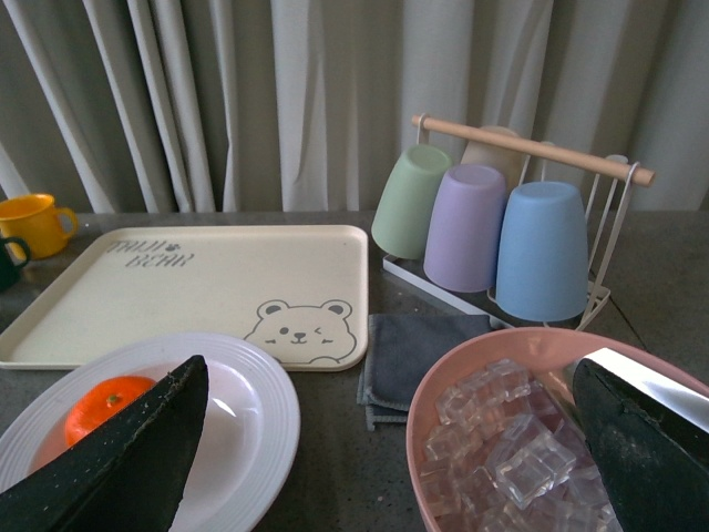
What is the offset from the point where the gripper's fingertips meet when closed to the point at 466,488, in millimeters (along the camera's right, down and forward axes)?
(56, 102, 150)

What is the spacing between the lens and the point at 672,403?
0.859 feet

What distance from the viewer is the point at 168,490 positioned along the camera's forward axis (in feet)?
0.27

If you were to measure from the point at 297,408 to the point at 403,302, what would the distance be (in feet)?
0.66

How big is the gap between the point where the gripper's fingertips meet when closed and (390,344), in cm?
32.6

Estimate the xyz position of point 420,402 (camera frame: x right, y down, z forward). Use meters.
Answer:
(0.040, 0.080, 0.269)

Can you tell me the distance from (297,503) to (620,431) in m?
0.27

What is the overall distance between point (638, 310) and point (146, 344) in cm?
50.4

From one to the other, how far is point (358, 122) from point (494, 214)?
0.30m

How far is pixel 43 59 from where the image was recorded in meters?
0.57

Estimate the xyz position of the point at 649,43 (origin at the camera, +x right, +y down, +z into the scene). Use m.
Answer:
(0.376, -0.290, 0.557)

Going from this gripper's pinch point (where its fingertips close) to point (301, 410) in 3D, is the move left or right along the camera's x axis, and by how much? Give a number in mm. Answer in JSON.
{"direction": "left", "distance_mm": 53}

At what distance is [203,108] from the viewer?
2.017 ft

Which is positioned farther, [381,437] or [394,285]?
[394,285]

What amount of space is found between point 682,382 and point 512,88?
42.7 cm

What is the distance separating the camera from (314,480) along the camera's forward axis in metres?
0.32

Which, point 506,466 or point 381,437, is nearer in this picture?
point 506,466

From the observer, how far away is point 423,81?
22.32 inches

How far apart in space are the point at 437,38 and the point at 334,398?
1.434 ft

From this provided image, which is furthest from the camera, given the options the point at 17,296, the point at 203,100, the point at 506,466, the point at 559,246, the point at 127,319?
the point at 203,100

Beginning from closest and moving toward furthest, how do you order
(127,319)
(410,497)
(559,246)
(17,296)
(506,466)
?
(506,466) → (410,497) → (559,246) → (127,319) → (17,296)

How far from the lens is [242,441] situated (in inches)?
13.25

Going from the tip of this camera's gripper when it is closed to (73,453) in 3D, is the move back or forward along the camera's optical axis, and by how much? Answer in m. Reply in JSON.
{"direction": "back", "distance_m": 0.032}

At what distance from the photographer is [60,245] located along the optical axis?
0.61 metres

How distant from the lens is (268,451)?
30.7 cm

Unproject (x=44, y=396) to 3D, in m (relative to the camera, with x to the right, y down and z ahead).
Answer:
(-0.246, 0.099, 0.347)

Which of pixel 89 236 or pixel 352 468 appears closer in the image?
pixel 352 468
